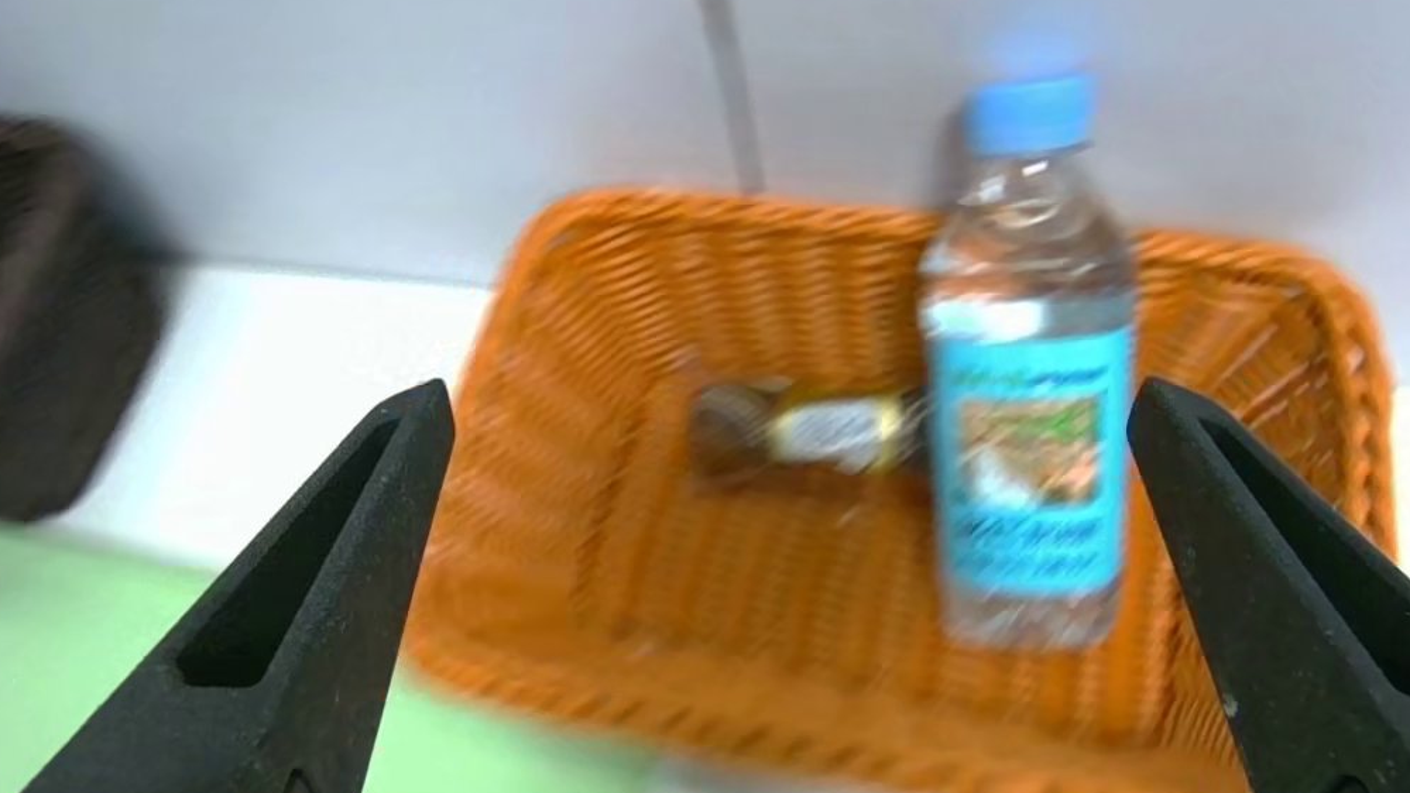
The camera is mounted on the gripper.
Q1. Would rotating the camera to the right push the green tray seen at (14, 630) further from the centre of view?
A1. yes

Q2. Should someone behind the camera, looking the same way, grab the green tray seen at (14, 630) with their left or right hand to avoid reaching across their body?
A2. left

